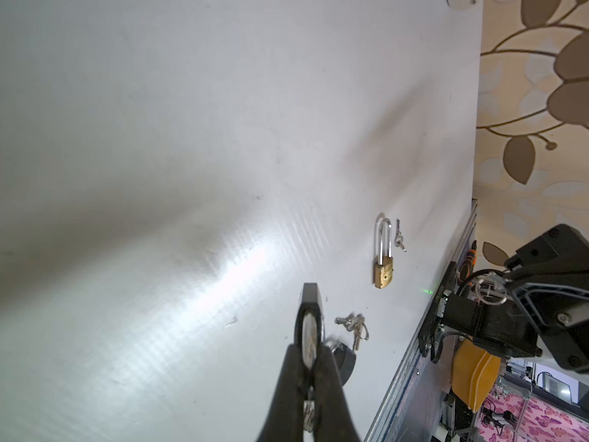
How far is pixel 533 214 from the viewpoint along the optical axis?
22.07 inches

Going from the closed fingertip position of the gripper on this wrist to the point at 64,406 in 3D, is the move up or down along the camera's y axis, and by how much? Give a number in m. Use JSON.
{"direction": "down", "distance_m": 0.018}

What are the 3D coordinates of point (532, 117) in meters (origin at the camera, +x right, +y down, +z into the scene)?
(0.492, -0.200, 0.474)

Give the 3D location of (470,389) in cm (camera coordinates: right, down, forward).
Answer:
(52.7, 46.9, 69.8)

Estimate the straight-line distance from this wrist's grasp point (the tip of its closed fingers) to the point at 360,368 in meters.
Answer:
0.237

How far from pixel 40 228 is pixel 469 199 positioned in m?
0.675

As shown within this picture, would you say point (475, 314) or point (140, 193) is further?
point (475, 314)

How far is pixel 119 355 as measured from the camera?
11.5 cm

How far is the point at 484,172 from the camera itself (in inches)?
23.04

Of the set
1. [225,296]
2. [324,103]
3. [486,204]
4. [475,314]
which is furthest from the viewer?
[486,204]

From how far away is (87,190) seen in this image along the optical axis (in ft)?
0.325

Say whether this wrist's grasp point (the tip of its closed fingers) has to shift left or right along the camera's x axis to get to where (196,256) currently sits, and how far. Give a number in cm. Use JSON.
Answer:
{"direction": "left", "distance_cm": 5.6}

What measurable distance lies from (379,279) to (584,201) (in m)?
0.580

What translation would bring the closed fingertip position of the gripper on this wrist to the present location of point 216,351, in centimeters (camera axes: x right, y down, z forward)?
(-5.1, 2.1, 5.5)

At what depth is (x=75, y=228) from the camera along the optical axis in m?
0.098

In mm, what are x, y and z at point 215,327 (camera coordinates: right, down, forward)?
(-45, 58, 146)

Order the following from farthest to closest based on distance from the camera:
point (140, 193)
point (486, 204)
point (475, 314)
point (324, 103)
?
1. point (486, 204)
2. point (475, 314)
3. point (324, 103)
4. point (140, 193)

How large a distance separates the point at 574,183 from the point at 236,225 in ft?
2.353

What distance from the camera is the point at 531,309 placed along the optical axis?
179mm

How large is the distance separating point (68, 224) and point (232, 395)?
131mm

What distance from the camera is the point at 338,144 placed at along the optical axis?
0.640 ft

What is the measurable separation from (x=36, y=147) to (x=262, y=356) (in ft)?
0.510

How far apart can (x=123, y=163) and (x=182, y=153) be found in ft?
0.076

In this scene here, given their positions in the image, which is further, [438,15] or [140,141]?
[438,15]

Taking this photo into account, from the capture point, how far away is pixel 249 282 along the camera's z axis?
157mm

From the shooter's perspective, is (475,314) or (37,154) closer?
(37,154)

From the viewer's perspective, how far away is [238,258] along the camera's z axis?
14.9 centimetres
